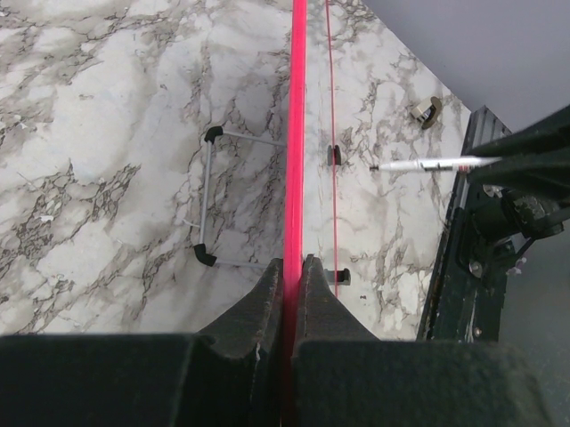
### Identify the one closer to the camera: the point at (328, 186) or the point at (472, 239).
The point at (328, 186).

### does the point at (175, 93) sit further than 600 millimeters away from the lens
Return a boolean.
False

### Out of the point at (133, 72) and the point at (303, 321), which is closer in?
The point at (303, 321).

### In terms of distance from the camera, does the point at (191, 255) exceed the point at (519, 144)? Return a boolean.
True

